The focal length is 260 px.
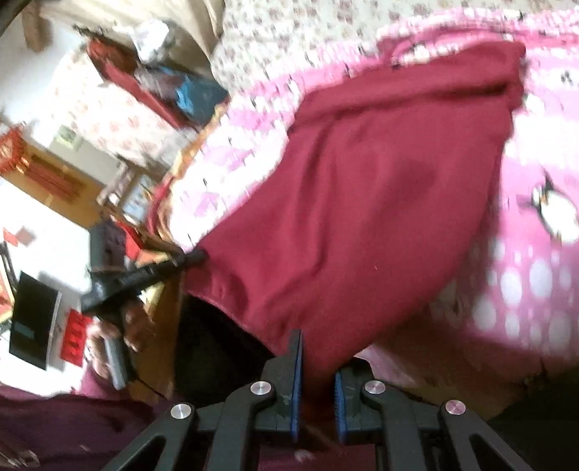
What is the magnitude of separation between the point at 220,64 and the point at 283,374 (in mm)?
1115

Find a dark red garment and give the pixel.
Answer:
[366, 191]

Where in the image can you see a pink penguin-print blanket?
[561, 148]

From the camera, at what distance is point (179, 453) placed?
0.05 meters

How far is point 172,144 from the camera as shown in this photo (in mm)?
1490

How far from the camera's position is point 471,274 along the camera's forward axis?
0.14 m

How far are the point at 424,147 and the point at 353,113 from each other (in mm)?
157

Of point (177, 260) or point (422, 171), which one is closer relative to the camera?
point (422, 171)

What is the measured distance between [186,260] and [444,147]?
30.7 cm

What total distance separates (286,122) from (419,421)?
26.18 inches

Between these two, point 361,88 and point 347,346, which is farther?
point 361,88

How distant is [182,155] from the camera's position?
777 millimetres

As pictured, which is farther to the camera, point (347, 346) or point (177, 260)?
point (177, 260)

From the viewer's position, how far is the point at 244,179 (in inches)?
19.95

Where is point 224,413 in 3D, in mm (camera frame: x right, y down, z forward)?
(-21, 53, 64)

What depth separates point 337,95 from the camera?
36.6 cm

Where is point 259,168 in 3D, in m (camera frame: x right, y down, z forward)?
(-0.059, -0.129, 0.485)

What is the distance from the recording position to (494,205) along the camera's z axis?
143 mm

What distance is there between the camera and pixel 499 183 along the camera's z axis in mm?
145
